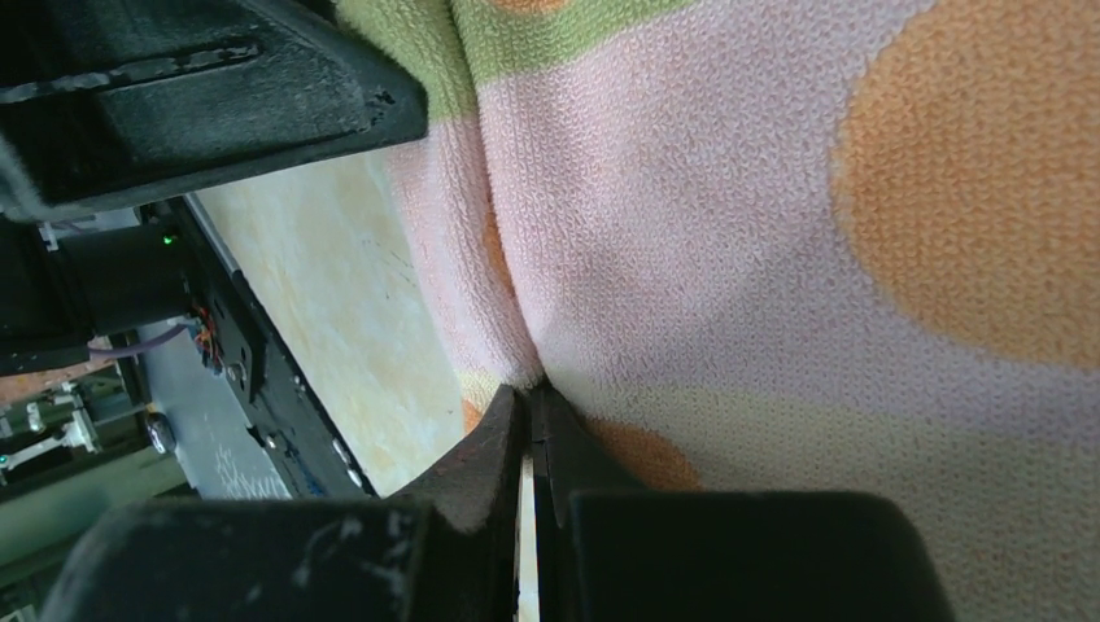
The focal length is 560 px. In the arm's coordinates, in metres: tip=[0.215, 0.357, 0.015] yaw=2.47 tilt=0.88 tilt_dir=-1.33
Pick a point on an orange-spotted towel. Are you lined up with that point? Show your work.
Orange-spotted towel: pixel (750, 200)
Going straight down, the gripper lands at: (535, 391)
Gap right in the image: about 0.054 m
Gap up in the image: about 0.059 m
Image right, in the arm's axes = (cos(yaw), sin(yaw)) = (cos(2.47), sin(2.47)) = (-0.783, 0.622)
Image up, in the arm's axes = (-sin(yaw), cos(yaw)) = (-0.622, -0.783)
Move = gap right * image right + gap up * image up = 0.054 * (-0.783, 0.622) + 0.059 * (-0.622, -0.783) = (-0.079, -0.013) m
Goal = tip + move = (0.215, 0.357) + (-0.079, -0.013) = (0.136, 0.344) m
Distance to move = sqrt((-0.079)^2 + (-0.013)^2) = 0.080 m
Lined up (within 0.02 m)? 0.080 >= 0.02, so no
